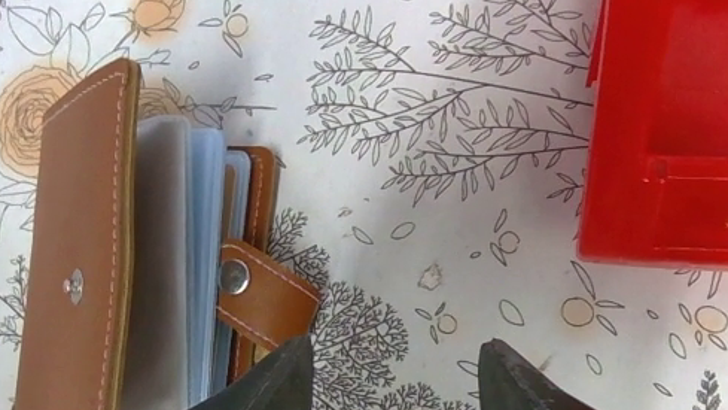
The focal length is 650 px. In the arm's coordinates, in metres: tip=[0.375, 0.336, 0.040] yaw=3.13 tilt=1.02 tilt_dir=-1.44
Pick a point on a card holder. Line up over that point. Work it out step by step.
Card holder: pixel (161, 294)
Spot straight below the gripper: (422, 355)
Error right in the picture ≈ -0.064 m
Error up in the picture ≈ 0.016 m
Picture right, in the arm's axes = (cos(yaw), sin(yaw)) = (cos(3.13), sin(3.13)) = (-1.000, 0.012)
Picture up, in the arm's axes = (-sin(yaw), cos(yaw)) = (-0.012, -1.000)
Move = error right × picture right + error up × picture up = -0.064 × (-1.000, 0.012) + 0.016 × (-0.012, -1.000) = (0.064, -0.017) m
Target = tip + move = (0.375, 0.336) + (0.064, -0.017) = (0.439, 0.319) m
Distance to move = √(0.064² + (-0.017)²) = 0.066 m
Lined up before the move (within 0.02 m)? 0.066 ≥ 0.02, so no
